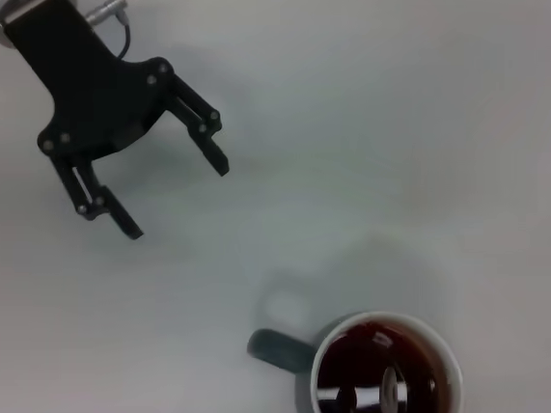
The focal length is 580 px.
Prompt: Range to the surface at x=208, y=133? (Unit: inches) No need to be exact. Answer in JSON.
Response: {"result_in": 14}

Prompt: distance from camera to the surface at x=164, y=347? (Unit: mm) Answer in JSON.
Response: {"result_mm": 387}

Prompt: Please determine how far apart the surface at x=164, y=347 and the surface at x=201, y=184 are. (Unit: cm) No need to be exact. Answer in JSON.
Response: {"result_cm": 12}

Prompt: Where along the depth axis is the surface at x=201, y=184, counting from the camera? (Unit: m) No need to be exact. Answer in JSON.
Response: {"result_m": 0.43}

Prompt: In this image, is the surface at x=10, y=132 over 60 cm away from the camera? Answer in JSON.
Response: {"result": false}

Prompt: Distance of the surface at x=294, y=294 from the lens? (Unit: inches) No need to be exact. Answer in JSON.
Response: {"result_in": 16}

